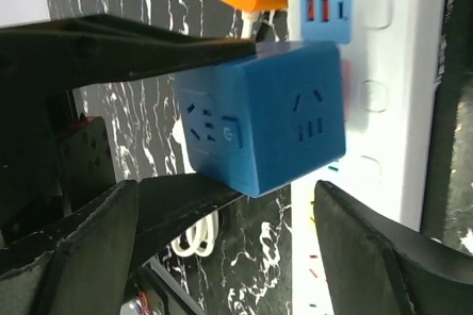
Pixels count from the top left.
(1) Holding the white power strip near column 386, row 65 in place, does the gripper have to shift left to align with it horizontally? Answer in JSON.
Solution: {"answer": false}
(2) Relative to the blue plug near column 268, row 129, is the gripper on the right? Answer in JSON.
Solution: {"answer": false}
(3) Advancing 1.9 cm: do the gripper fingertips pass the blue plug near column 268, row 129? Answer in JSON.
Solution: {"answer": false}
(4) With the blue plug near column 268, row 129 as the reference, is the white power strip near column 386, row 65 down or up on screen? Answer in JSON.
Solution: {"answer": "up"}
